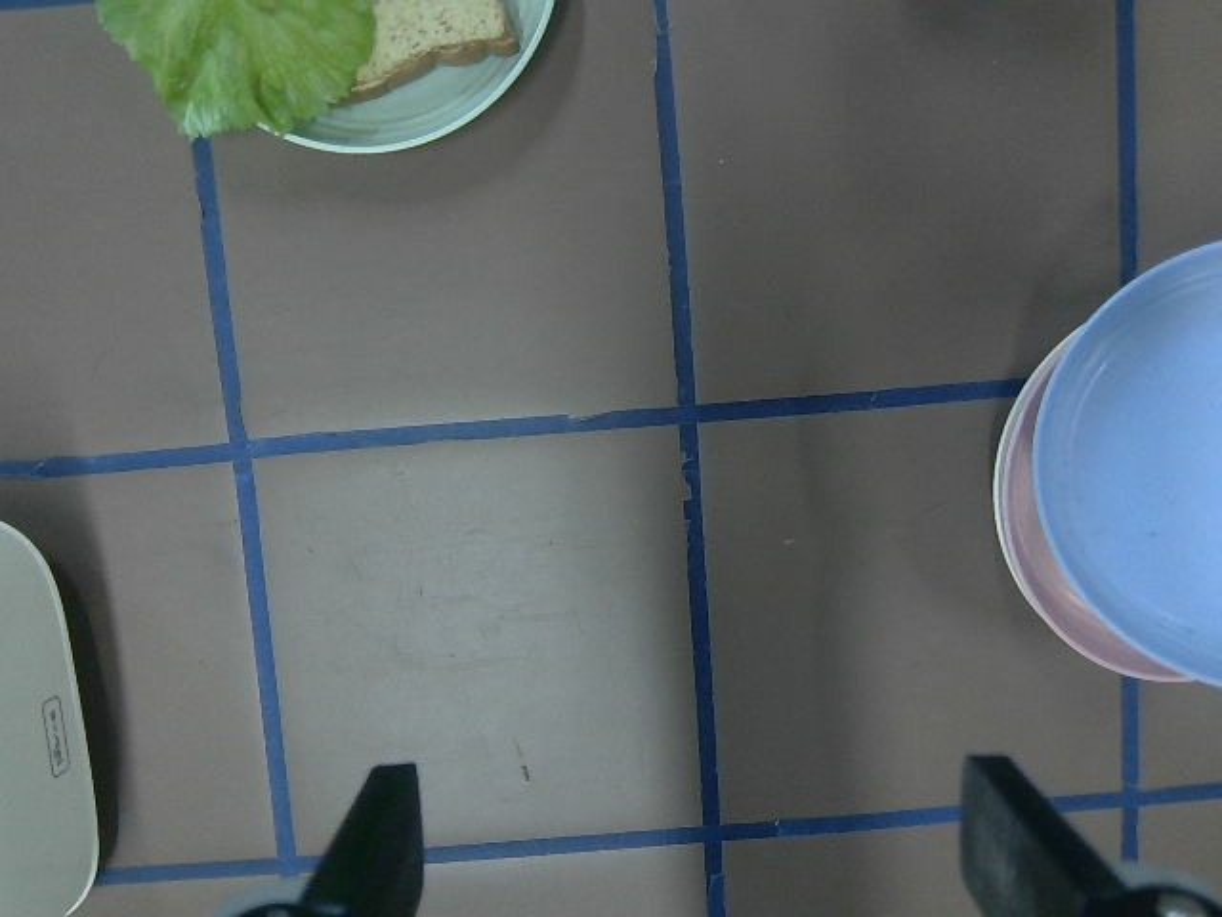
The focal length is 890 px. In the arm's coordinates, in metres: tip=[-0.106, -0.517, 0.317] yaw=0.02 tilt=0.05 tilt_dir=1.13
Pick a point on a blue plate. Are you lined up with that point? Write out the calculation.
Blue plate: pixel (1127, 459)
Spot straight below the gripper: (629, 528)
Offset right in the image ≈ 0.267 m
Offset up in the image ≈ 0.034 m
Image right, in the arm's axes = (cos(yaw), sin(yaw)) = (cos(0.02), sin(0.02)) = (1.000, 0.020)
Image up, in the arm's axes = (-sin(yaw), cos(yaw)) = (-0.020, 1.000)
Move = offset right * image right + offset up * image up = 0.267 * (1.000, 0.020) + 0.034 * (-0.020, 1.000) = (0.266, 0.039) m
New position = tip + move = (-0.106, -0.517) + (0.266, 0.039) = (0.160, -0.478) m
Distance to move = sqrt(0.266^2 + 0.039^2) = 0.269 m
Lined up (within 0.02 m)? 0.269 >= 0.02, so no
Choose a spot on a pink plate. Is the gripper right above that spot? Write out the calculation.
Pink plate: pixel (1033, 564)
Spot straight below the gripper: (629, 528)
Offset right in the image ≈ 0.215 m
Offset up in the image ≈ -0.021 m
Image right, in the arm's axes = (cos(yaw), sin(yaw)) = (cos(0.02), sin(0.02)) = (1.000, 0.020)
Image up, in the arm's axes = (-sin(yaw), cos(yaw)) = (-0.020, 1.000)
Move = offset right * image right + offset up * image up = 0.215 * (1.000, 0.020) + (-0.021) * (-0.020, 1.000) = (0.215, -0.017) m
New position = tip + move = (-0.106, -0.517) + (0.215, -0.017) = (0.109, -0.534) m
Distance to move = sqrt(0.215^2 + (-0.017)^2) = 0.216 m
Lined up (within 0.02 m)? 0.216 >= 0.02, so no
